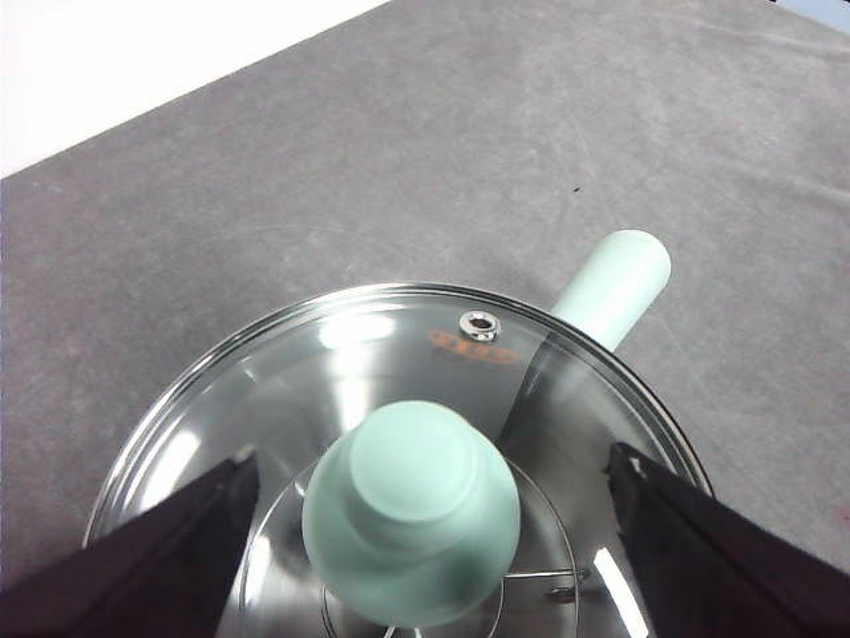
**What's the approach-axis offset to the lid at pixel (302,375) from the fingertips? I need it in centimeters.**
6.5 cm

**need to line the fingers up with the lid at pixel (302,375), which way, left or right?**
Left

